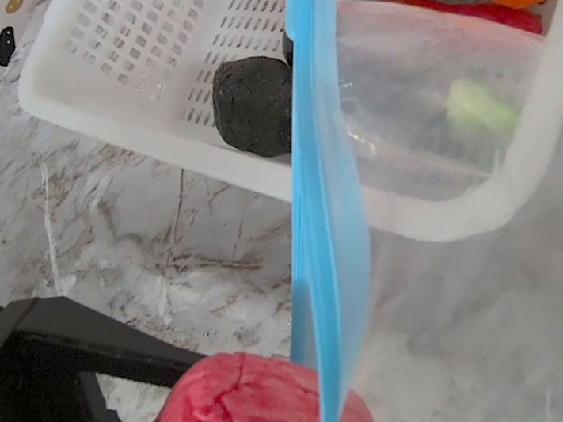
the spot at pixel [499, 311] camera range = 25.8 centimetres.
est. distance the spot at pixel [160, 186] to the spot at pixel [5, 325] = 26.5 centimetres.
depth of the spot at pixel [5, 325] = 16.3 centimetres.
